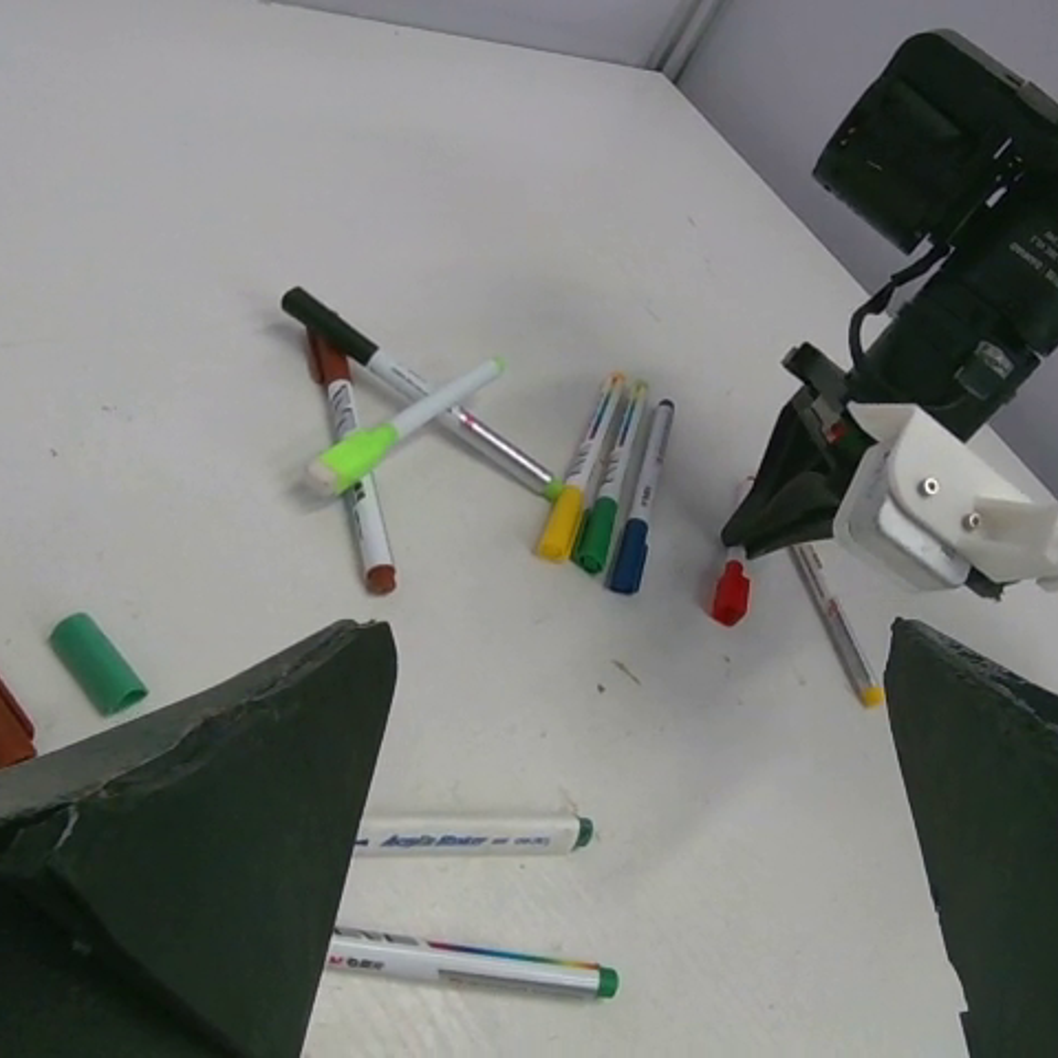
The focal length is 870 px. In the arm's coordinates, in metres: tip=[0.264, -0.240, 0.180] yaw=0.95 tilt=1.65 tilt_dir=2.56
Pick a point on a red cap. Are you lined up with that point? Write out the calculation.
Red cap: pixel (732, 589)
Going straight down, the gripper lands at: (369, 928)
Error right in the picture ≈ 0.130 m
Error up in the picture ≈ 0.177 m
Picture right, in the arm's axes = (cos(yaw), sin(yaw)) = (cos(0.95), sin(0.95)) = (0.582, 0.813)
Picture up, in the arm's axes = (-sin(yaw), cos(yaw)) = (-0.813, 0.582)
Move = error right × picture right + error up × picture up = 0.130 × (0.582, 0.813) + 0.177 × (-0.813, 0.582) = (-0.068, 0.209) m
Target = tip + move = (0.264, -0.240) + (-0.068, 0.209) = (0.196, -0.031) m
Length of the move = √((-0.068)² + 0.209²) = 0.220 m
Lined up (within 0.02 m)? 0.220 ≥ 0.02, so no
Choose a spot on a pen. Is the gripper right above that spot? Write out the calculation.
Pen: pixel (327, 364)
Going straight down, the gripper lands at: (369, 928)
Error right in the picture ≈ -0.071 m
Error up in the picture ≈ 0.213 m
Picture right, in the arm's axes = (cos(yaw), sin(yaw)) = (cos(0.95), sin(0.95)) = (0.582, 0.813)
Picture up, in the arm's axes = (-sin(yaw), cos(yaw)) = (-0.813, 0.582)
Move = error right × picture right + error up × picture up = -0.071 × (0.582, 0.813) + 0.213 × (-0.813, 0.582) = (-0.214, 0.066) m
Target = tip + move = (0.264, -0.240) + (-0.214, 0.066) = (0.050, -0.174) m
Length of the move = √((-0.214)² + 0.066²) = 0.224 m
Lined up (within 0.02 m)? 0.224 ≥ 0.02, so no
